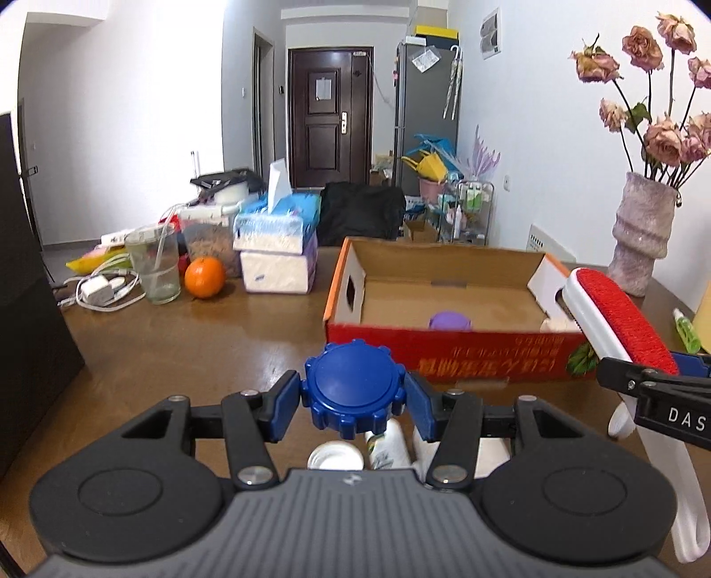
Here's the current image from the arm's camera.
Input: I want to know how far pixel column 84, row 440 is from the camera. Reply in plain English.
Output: Its depth is about 0.23m.
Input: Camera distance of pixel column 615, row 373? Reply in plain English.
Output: Maybe 0.15m.
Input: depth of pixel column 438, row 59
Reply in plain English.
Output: Pixel column 438, row 59 sits about 2.32m away.
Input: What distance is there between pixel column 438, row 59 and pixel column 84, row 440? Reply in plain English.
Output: I'd say 3.23m.
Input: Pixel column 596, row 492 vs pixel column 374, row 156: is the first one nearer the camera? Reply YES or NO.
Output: YES
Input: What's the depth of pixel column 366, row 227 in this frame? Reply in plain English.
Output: 1.75m, roughly.
